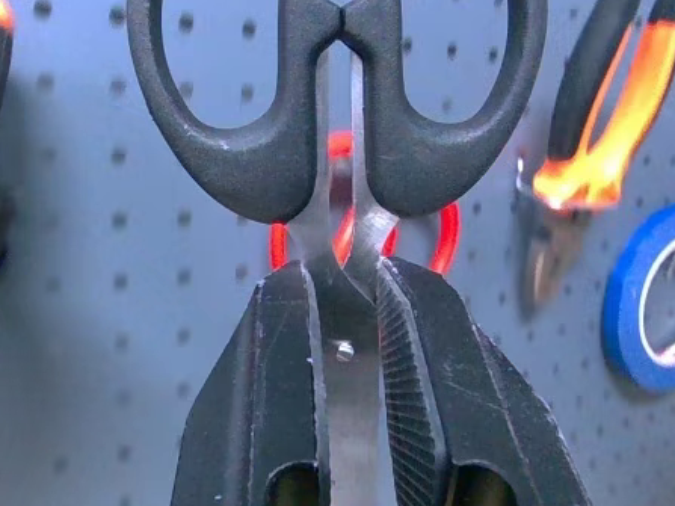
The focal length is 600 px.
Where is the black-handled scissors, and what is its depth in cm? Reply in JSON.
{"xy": [284, 414], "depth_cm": 6.3}
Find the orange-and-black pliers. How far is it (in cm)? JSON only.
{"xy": [580, 177], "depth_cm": 26.8}
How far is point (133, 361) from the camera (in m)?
0.240
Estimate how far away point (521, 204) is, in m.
0.304
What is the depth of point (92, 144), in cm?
21.5
